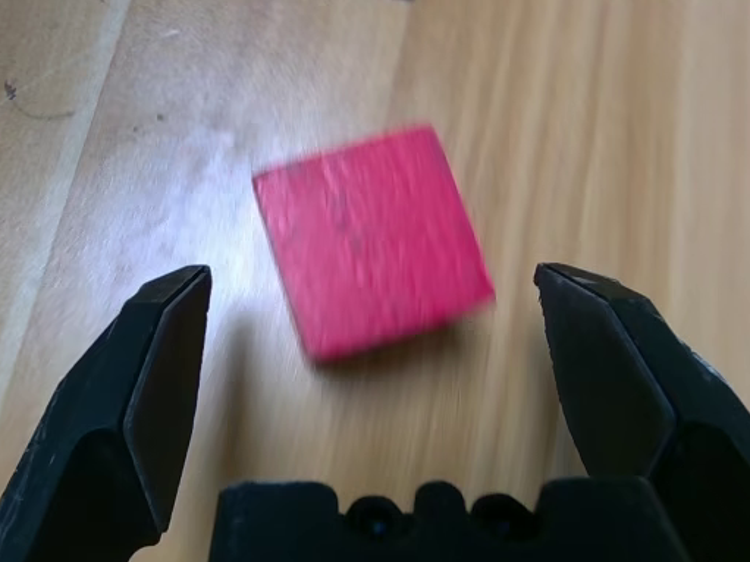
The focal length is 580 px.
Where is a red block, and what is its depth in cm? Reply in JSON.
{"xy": [372, 235], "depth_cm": 11.0}
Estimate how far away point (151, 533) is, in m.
0.09
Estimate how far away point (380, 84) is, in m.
0.16
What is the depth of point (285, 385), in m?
0.14
